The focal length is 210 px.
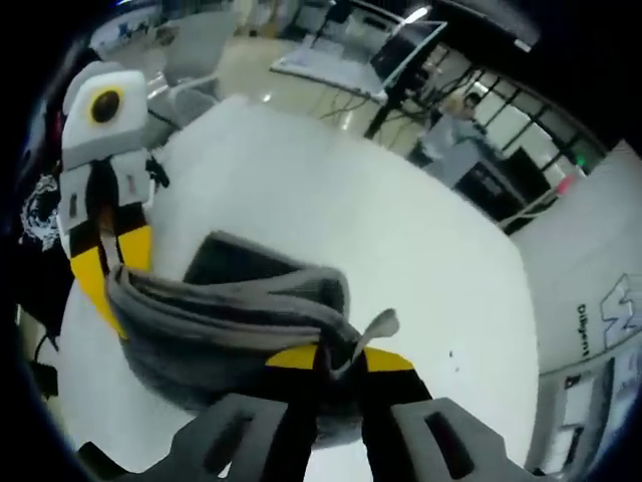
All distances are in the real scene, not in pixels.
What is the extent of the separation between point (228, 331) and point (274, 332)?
3.0 centimetres

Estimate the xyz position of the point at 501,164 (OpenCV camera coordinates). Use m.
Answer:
(2.015, -1.053, 1.840)

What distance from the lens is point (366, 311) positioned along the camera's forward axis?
27.7cm

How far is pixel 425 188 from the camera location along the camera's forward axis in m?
0.51

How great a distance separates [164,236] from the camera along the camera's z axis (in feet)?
0.68

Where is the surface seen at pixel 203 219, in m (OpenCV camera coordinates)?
(-0.174, -0.042, 0.241)

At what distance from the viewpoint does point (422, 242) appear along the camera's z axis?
0.40 metres

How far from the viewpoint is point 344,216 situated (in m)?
0.34

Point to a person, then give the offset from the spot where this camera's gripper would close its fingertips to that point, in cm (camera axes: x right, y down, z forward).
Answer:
(456,126), offset (131.2, -141.0, 161.3)

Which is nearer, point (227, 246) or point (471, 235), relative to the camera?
point (227, 246)

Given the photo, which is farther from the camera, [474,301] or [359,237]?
[474,301]

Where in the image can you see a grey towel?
(226, 326)

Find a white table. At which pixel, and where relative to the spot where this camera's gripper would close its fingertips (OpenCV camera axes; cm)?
(331, 216), offset (-1.6, -10.9, 20.1)

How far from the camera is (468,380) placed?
0.29 m

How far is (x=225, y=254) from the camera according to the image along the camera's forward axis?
212mm

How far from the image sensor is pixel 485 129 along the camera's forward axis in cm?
178.7

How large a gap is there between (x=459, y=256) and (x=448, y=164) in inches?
78.21

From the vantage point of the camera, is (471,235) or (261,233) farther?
(471,235)

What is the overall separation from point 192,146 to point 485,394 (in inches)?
29.45

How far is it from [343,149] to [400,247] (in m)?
0.25
